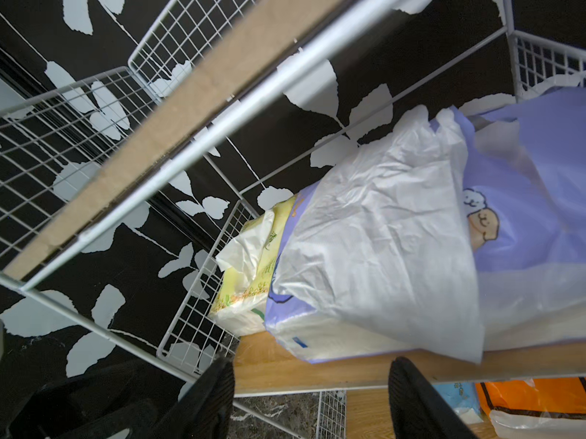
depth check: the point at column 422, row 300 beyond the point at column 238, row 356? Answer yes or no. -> No
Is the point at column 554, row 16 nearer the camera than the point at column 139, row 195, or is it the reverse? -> The point at column 139, row 195
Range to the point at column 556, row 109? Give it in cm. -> 10.8 centimeters
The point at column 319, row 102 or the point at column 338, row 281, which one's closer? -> The point at column 338, row 281
